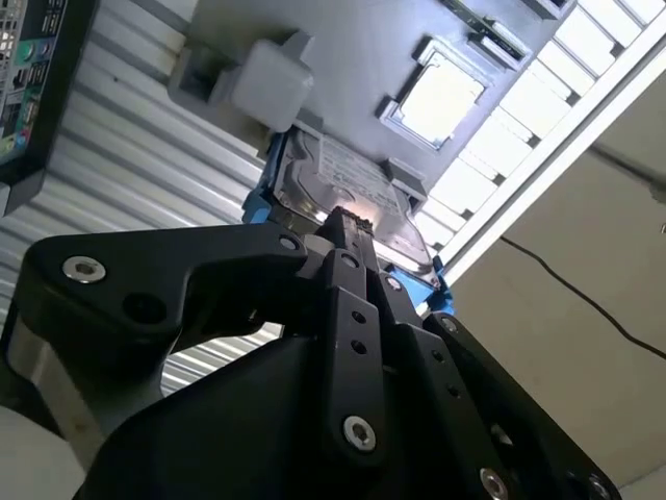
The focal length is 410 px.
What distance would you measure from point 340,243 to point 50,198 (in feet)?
1.105

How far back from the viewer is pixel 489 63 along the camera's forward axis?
0.293 meters

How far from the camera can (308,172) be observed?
22.7 centimetres

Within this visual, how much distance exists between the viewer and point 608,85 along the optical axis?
1.025 feet

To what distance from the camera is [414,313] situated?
0.118 m

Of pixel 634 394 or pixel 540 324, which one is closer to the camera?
pixel 540 324

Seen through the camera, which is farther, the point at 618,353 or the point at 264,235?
the point at 618,353

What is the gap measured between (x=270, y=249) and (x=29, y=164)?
1.042 feet

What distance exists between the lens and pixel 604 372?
1624 mm

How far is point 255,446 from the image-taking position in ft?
0.207

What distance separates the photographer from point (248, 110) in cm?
17.9

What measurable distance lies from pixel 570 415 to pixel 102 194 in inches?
80.69

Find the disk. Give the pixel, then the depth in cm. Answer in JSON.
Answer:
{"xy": [354, 182], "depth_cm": 25.4}

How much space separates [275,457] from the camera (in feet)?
0.207

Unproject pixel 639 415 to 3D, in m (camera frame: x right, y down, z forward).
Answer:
(1.357, 0.735, 1.792)

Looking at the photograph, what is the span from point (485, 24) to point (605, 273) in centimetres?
137.3

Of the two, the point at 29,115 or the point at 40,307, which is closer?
the point at 40,307

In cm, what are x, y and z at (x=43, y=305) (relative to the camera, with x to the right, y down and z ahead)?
(-4.7, 0.9, 6.7)
